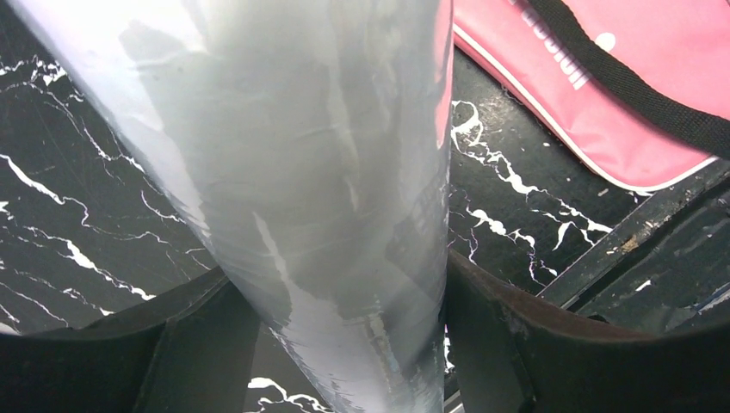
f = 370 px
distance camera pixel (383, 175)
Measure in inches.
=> 3
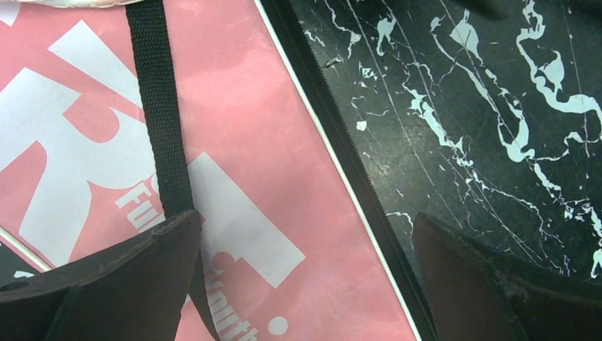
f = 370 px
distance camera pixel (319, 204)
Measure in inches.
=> 8
